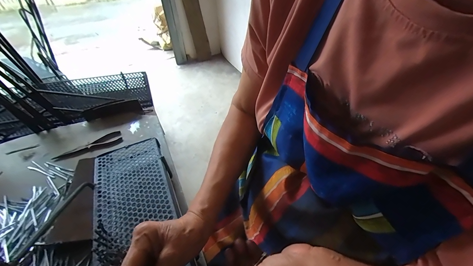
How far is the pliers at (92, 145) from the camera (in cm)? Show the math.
Edge pixels: (51, 158), (121, 135)
True span across the view ≈ 22.5 cm
Span in the image = √((121 − 51)² + (158 − 135)²) = 74 px
Focal length ≈ 210 px
Distance from the camera = focal length × true span ÷ span in the image = 210 × 22.5 ÷ 74 = 63.9 cm
